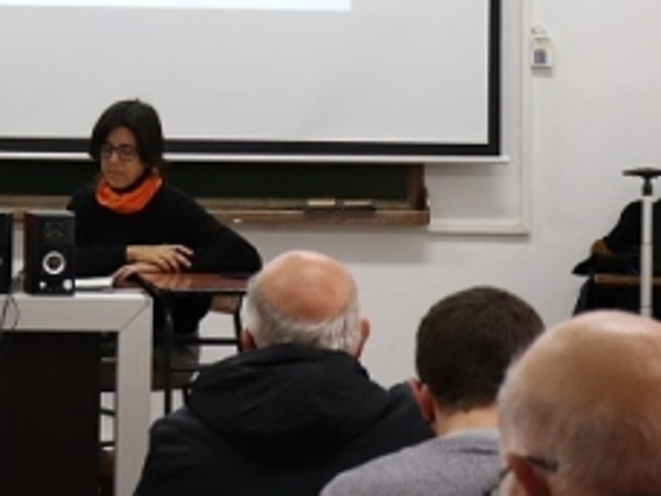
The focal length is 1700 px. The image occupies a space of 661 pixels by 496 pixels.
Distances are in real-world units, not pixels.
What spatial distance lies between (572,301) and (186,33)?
5.77 ft

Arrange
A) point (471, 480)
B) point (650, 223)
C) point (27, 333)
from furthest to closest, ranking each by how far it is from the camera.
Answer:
point (650, 223)
point (27, 333)
point (471, 480)

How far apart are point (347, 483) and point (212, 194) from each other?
14.3ft

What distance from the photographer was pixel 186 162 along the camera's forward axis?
6.25 meters

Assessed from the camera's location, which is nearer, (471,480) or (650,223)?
(471,480)

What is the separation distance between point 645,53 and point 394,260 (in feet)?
3.99

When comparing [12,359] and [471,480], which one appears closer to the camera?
[471,480]

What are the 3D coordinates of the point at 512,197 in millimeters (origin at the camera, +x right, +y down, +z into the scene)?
(673, -192, 6477)

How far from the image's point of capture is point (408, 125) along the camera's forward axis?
633 centimetres

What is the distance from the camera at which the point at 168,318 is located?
4.69 m

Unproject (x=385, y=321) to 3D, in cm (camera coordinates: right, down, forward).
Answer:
(20, 27, 646)

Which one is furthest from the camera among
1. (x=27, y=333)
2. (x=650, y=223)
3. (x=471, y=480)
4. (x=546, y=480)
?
(x=650, y=223)

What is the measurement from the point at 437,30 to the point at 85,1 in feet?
4.28

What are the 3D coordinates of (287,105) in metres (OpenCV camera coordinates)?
(-0.16, -0.53, 6.27)

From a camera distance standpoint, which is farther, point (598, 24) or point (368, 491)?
point (598, 24)

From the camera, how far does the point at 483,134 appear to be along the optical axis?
636 centimetres

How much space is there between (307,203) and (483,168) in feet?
2.24

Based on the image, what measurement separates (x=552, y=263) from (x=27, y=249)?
266cm

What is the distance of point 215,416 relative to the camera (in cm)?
260

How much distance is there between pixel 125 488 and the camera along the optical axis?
4.39 m

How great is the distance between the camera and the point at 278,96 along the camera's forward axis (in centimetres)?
626

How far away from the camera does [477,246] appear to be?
6475 millimetres

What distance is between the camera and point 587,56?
6.46 metres
